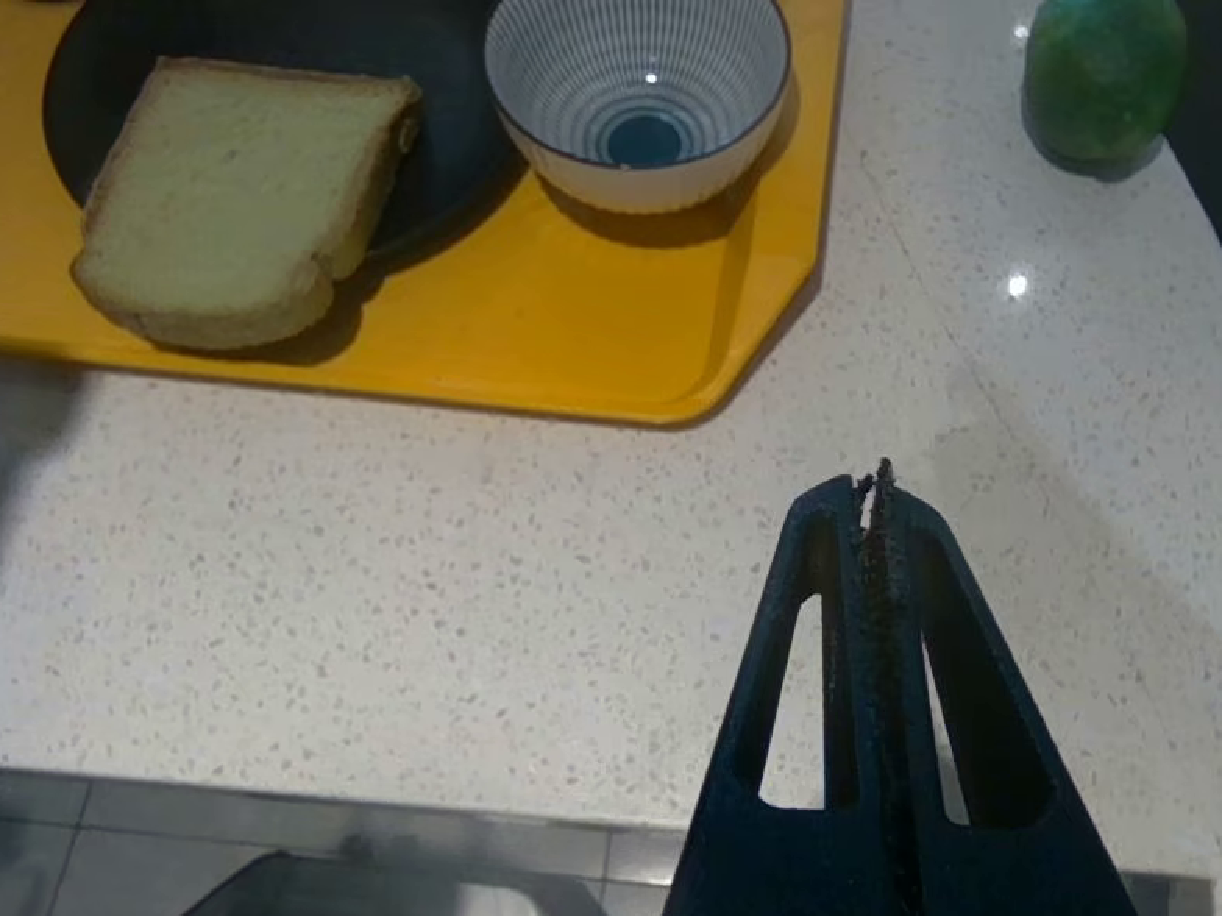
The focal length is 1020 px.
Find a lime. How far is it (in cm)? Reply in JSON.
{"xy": [1104, 52], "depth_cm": 38.2}
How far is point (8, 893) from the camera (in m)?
1.126
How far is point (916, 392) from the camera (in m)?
0.390
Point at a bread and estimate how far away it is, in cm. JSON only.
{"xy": [242, 184], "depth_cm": 37.0}
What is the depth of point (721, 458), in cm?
38.0
